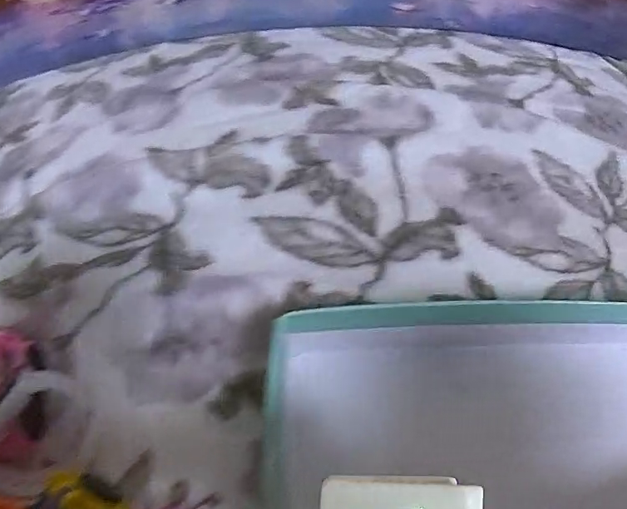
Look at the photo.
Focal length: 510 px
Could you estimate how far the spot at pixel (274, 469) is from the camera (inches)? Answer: 6in
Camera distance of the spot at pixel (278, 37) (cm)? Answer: 35cm
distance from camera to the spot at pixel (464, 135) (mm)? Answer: 278mm
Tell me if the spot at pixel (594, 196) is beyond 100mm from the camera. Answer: yes
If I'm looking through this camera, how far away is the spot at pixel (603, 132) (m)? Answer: 0.29m
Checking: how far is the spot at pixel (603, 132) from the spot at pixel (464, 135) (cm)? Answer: 10cm
